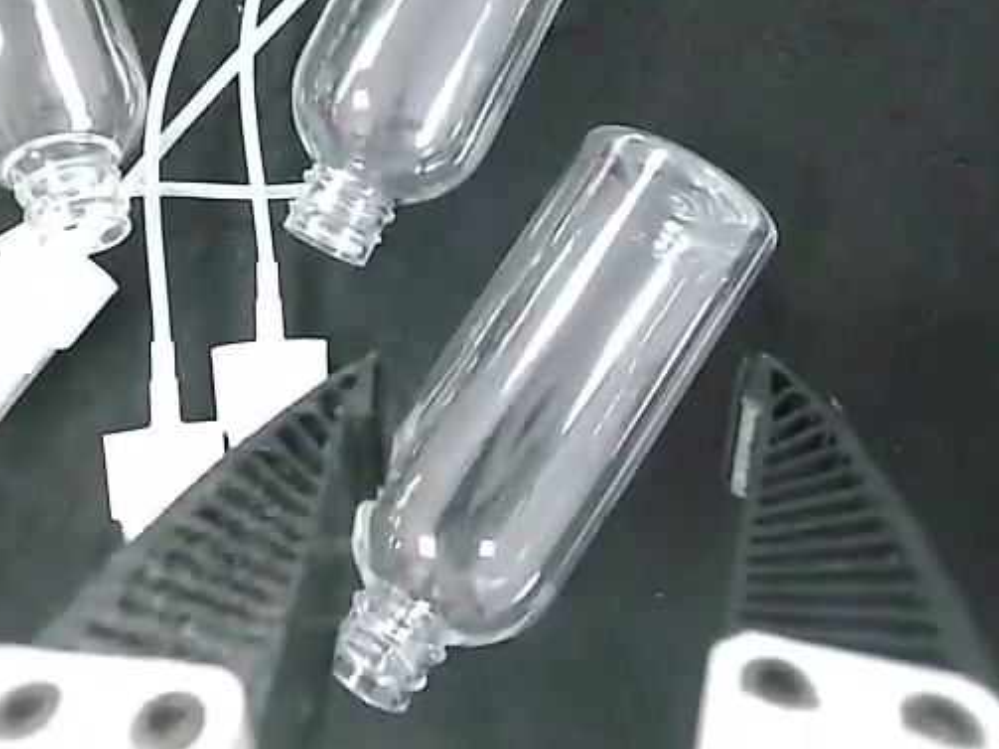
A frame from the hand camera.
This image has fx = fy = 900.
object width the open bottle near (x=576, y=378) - 4.1cm
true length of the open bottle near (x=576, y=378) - 11.0cm
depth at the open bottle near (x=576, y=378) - 15.8cm
